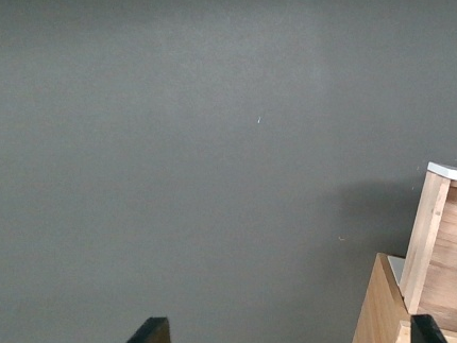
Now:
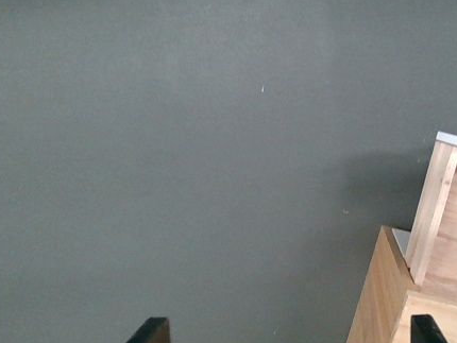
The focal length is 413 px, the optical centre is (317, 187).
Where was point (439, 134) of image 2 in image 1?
[430, 164]
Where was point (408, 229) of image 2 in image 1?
[403, 257]
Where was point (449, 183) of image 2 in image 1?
[439, 213]
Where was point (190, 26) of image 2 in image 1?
[189, 60]
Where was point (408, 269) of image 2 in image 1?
[402, 298]
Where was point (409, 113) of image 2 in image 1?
[402, 142]
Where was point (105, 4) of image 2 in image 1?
[107, 41]
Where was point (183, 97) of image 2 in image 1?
[181, 128]
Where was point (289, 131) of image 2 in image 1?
[285, 160]
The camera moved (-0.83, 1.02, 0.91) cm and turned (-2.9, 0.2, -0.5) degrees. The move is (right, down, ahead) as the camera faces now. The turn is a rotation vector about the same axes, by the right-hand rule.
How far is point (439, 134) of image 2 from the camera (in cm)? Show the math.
Same point in image 1: (430, 164)
Lens distortion: small
Corrected for the turn = (430, 164) rotated by (2.9, -0.2, 0.5) degrees = (429, 144)
Parallax in x = 429 - 439 = -10 px
Pixels from centre = 429 - 317 = 112 px
Depth = (focal length * move right - pixels from centre * move ahead) / parallax = (413 * (-0.83) - 112 * 0.91) / (-10) = (-342.79 - 101.92) / (-10) = -444.71 / (-10) = 44.5 cm
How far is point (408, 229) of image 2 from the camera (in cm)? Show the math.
Same point in image 1: (403, 257)
Lens distortion: small
Corrected for the turn = (403, 257) rotated by (2.9, -0.2, 0.5) degrees = (400, 236)
Parallax in x = 400 - 408 = -8 px, too small to triangulate
Depth: about 59.5 cm
